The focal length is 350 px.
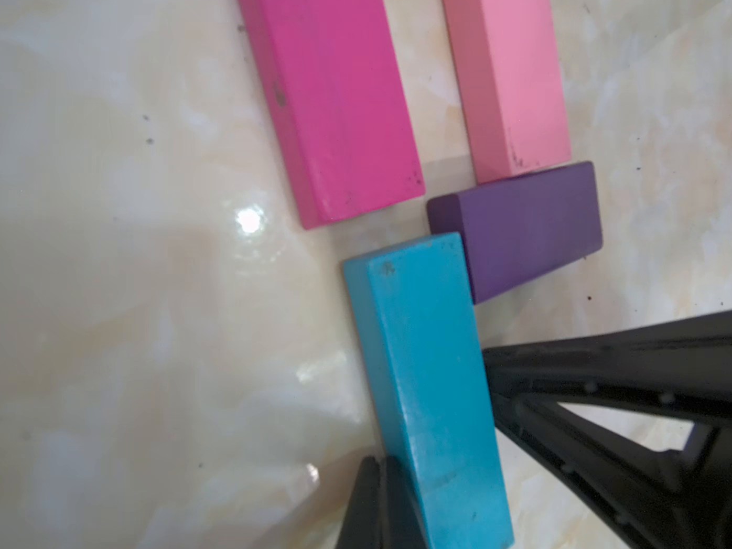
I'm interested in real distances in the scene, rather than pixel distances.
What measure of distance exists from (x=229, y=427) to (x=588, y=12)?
0.592 ft

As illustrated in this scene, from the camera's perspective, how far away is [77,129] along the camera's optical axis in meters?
0.068

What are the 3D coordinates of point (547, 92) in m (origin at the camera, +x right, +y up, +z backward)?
(0.054, 0.050, -0.103)

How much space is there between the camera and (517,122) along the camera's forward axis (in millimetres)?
98

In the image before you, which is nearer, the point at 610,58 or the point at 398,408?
the point at 398,408

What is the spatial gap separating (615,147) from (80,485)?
0.644 ft

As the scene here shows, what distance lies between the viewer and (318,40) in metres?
0.073

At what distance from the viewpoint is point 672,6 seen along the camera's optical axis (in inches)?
6.33

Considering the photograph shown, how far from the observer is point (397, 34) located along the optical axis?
98mm

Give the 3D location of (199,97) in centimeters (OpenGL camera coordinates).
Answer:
(-3.5, 3.5, -7.7)

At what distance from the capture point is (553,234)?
105mm

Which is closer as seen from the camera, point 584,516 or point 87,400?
point 87,400

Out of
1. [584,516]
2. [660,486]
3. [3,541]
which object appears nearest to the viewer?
[3,541]

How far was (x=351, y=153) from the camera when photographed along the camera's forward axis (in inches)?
3.01

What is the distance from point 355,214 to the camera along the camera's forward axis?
0.253ft

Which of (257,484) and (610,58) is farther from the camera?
(610,58)

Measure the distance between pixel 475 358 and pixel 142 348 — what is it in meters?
0.076

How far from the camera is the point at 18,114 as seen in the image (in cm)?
6.5

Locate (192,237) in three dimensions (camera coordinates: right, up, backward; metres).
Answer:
(-0.037, 0.007, -0.077)

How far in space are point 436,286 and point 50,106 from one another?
0.082 m

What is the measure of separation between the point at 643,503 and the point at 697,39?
0.211m

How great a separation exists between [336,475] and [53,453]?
0.059 m

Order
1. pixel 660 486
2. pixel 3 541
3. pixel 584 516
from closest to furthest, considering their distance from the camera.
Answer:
pixel 3 541, pixel 660 486, pixel 584 516
